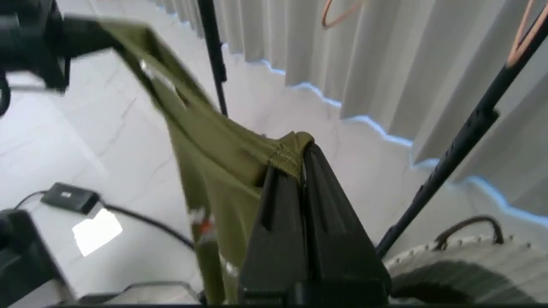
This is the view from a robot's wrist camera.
Guess how far the spot at [84, 198] is from the lens. Answer in metres. Tell me briefly. -> The spot at [84, 198] is at a depth of 1.16 metres.
Estimate how far from the lens the spot at [259, 56] is. Answer in metres. Tell me briefly. -> From where the picture was taken, the spot at [259, 56] is about 1.84 metres away.
What's the depth to the spot at [182, 15], in metres? Tell me briefly. -> The distance from the camera to the spot at [182, 15] is 2.20 metres.
i need the depth for the spot at [324, 129]
Answer in metres. Tell me briefly. -> Along the camera's viewing axis, the spot at [324, 129] is 1.43 metres out.
Estimate, in the real 3D scene, the distance from the spot at [97, 171] to the spot at [324, 129]. Answer in metres. Tell me briefly. -> The spot at [97, 171] and the spot at [324, 129] are 1.13 metres apart.
